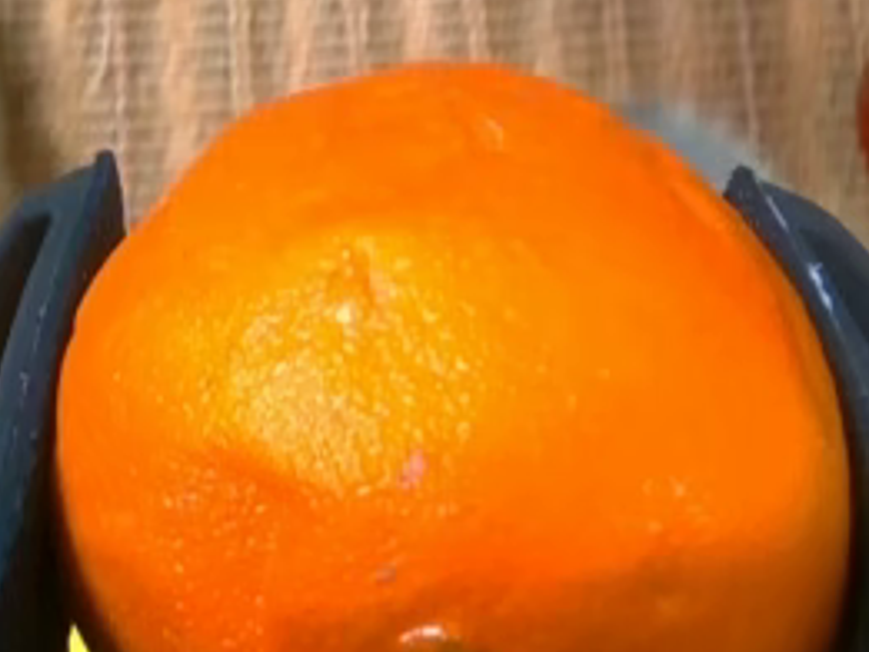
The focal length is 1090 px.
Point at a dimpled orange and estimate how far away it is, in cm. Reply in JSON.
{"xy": [451, 460], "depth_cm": 7.4}
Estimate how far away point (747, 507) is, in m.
0.078
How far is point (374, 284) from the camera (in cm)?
8.0
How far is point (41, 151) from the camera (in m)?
0.259
